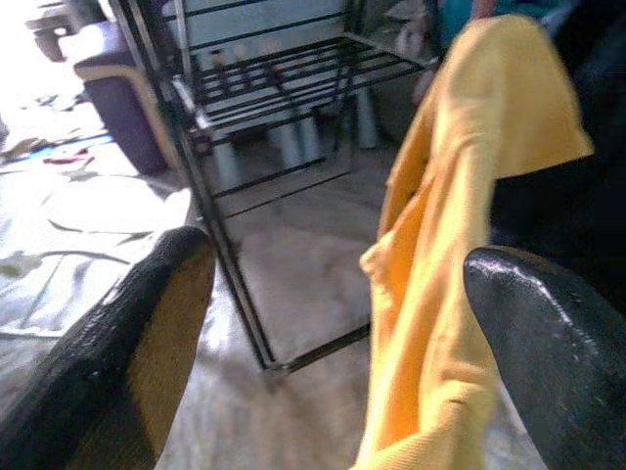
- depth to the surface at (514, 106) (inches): 8.9
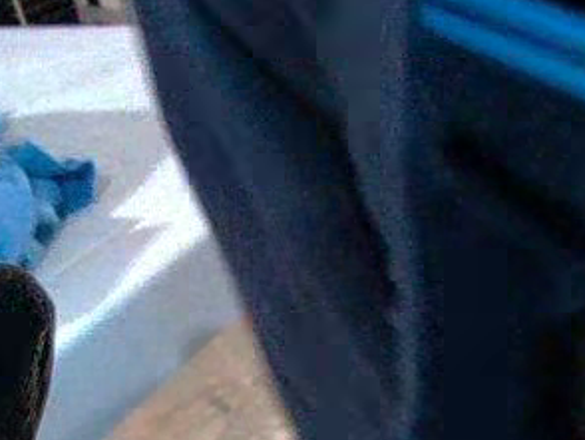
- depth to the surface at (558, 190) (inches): 4.0
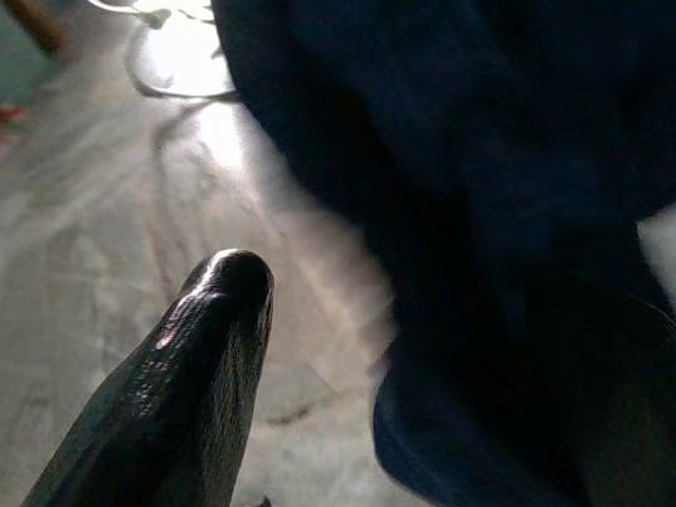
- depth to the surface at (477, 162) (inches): 3.2
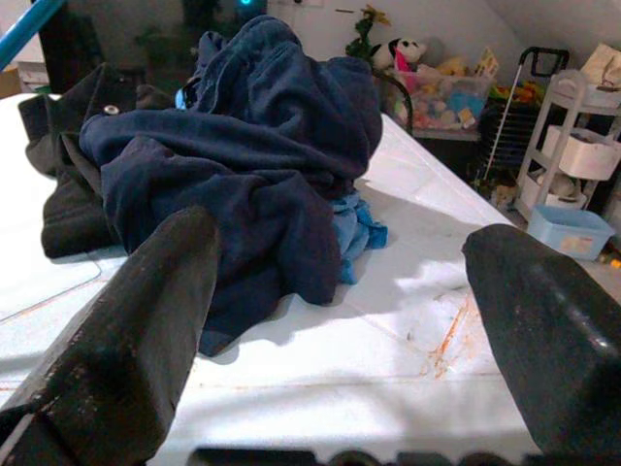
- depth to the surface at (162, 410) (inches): 2.7
